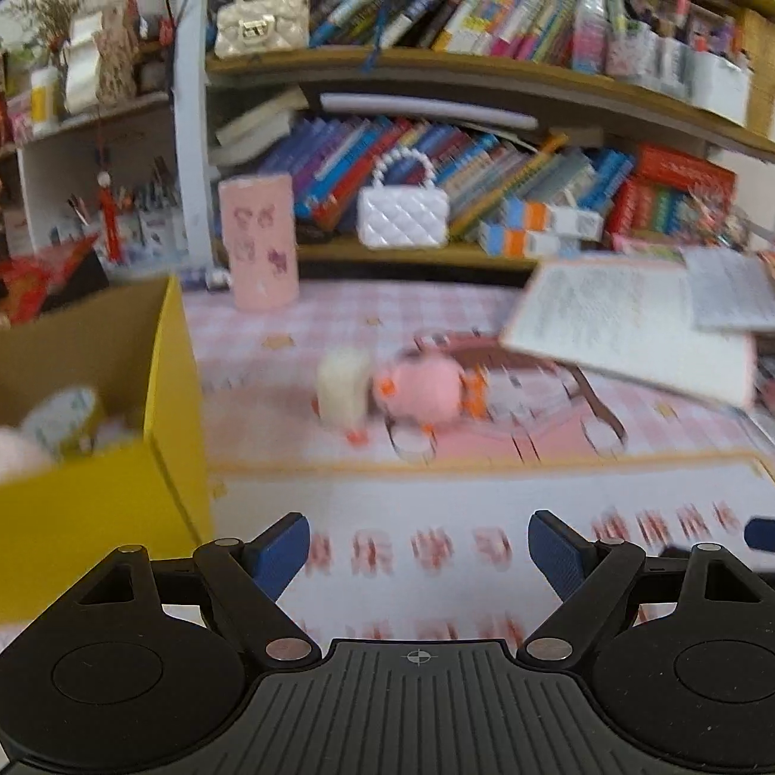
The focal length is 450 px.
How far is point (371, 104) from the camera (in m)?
0.504
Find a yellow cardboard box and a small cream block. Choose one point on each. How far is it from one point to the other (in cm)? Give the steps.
Yellow cardboard box: at (67, 507), depth ≈ 15.1 cm
Small cream block: at (343, 396), depth ≈ 33.2 cm
Gap across the image ≈ 11.6 cm
Depth gap = 33.2 − 15.1 = 18.1 cm
Straight-line distance = √(gap across the image² + depth gap²) = √(11.6² + 18.1²) = 21.5 cm
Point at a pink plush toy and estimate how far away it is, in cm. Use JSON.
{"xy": [419, 391], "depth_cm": 33.8}
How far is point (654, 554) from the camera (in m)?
0.266
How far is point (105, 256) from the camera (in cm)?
60.4
